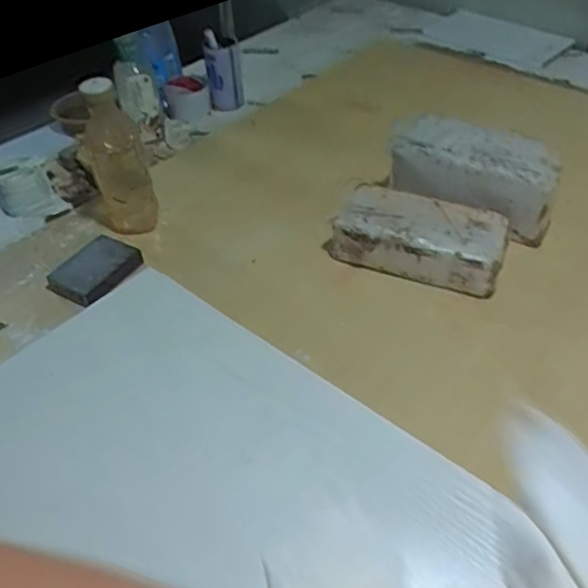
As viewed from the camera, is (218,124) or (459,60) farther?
(459,60)

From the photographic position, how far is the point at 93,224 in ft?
2.624

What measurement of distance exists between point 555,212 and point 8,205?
75.9 cm

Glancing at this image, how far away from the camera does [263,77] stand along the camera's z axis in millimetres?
1102

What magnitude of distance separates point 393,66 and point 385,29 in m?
0.210

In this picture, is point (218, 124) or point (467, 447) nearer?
point (467, 447)

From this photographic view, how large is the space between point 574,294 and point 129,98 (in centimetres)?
66.1

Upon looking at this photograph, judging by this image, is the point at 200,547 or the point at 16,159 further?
the point at 16,159

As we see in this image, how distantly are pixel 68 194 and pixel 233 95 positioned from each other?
342mm

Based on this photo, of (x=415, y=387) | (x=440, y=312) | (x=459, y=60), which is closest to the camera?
(x=415, y=387)

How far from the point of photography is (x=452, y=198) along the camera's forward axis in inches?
30.47

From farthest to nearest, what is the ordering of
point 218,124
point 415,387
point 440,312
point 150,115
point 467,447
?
point 218,124 > point 150,115 > point 440,312 > point 415,387 > point 467,447

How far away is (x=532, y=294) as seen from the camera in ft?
2.327

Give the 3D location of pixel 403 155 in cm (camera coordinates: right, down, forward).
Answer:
(14.7, -18.6, 79.3)

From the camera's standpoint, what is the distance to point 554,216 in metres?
0.798

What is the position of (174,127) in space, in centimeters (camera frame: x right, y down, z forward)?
(-19.0, -26.6, 94.5)

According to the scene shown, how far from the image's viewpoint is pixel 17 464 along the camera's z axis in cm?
52.3

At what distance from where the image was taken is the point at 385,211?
2.411 ft

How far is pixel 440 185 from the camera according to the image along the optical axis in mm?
771

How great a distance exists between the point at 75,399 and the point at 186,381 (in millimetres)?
100

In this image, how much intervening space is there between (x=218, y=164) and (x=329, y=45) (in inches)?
17.30

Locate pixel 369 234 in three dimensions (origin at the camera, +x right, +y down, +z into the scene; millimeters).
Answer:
(91, -72, 718)

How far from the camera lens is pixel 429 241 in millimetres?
700
